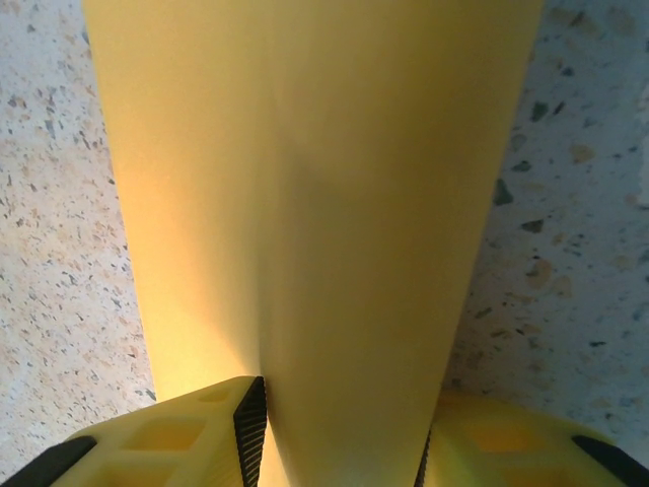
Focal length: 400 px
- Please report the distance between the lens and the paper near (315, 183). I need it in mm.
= 67
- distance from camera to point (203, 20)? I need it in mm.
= 65
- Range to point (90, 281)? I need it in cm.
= 12
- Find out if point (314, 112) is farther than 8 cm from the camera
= no
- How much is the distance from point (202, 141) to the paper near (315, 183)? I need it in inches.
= 1
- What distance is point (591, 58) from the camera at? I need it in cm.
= 5
